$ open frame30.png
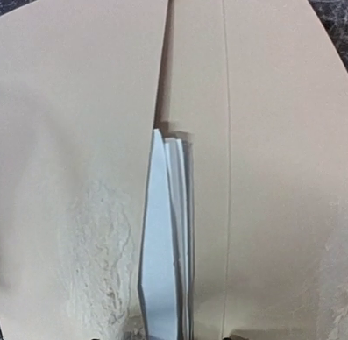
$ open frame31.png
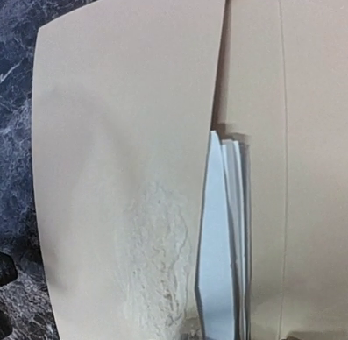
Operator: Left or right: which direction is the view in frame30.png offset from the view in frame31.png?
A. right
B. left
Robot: A.
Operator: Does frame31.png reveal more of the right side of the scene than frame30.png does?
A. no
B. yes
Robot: A.
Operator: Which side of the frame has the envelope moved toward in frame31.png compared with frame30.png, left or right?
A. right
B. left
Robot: A.
